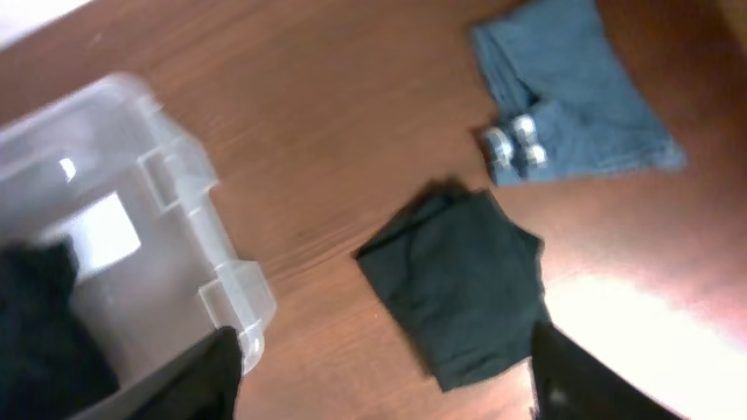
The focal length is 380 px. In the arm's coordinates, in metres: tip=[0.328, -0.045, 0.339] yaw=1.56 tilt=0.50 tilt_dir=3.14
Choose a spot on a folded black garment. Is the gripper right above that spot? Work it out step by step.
Folded black garment: pixel (460, 286)
Where the gripper would land: (373, 260)
Error right in the picture: about 0.095 m
Error up in the picture: about -0.027 m
Picture right, in the arm's axes = (cos(yaw), sin(yaw)) = (cos(1.56), sin(1.56)) = (0.011, 1.000)
Picture up, in the arm's axes = (-sin(yaw), cos(yaw)) = (-1.000, 0.011)
Move = error right * picture right + error up * picture up = 0.095 * (0.011, 1.000) + (-0.027) * (-1.000, 0.011) = (0.028, 0.095) m
New position = tip + move = (0.328, -0.045) + (0.028, 0.095) = (0.356, 0.050) m
Length of the move = sqrt(0.028^2 + 0.095^2) = 0.099 m
Lined up (within 0.02 m)? 0.099 >= 0.02, so no
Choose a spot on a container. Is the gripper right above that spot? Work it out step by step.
Container: pixel (175, 175)
Where the gripper would land: (373, 260)
Error right in the picture: about -0.172 m
Error up in the picture: about 0.079 m
Picture right, in the arm's axes = (cos(yaw), sin(yaw)) = (cos(1.56), sin(1.56)) = (0.011, 1.000)
Picture up, in the arm's axes = (-sin(yaw), cos(yaw)) = (-1.000, 0.011)
Move = error right * picture right + error up * picture up = -0.172 * (0.011, 1.000) + 0.079 * (-1.000, 0.011) = (-0.081, -0.171) m
New position = tip + move = (0.328, -0.045) + (-0.081, -0.171) = (0.247, -0.216) m
Length of the move = sqrt((-0.081)^2 + (-0.171)^2) = 0.189 m
Lined up (within 0.02 m)? 0.189 >= 0.02, so no
